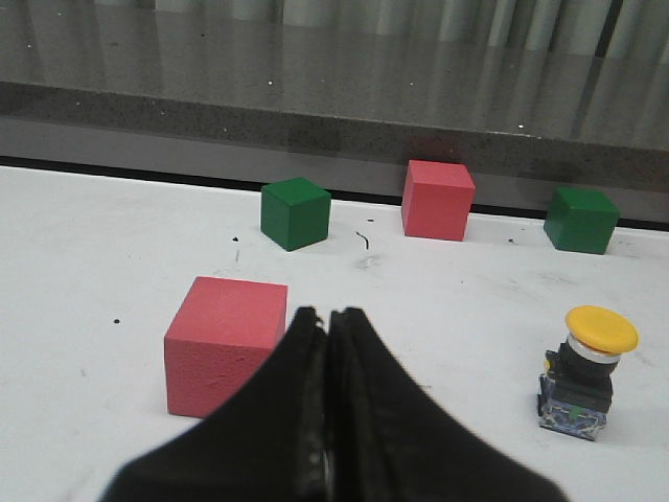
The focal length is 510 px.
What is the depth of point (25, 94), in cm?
54.9
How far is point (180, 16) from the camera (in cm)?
103.8
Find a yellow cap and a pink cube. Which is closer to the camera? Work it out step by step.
Yellow cap: at (600, 328), depth: about 29.3 cm
Pink cube: at (440, 188), depth: about 49.3 cm
Comparison: 29.3 < 49.3
Closer: yellow cap
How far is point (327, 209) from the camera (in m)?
0.484
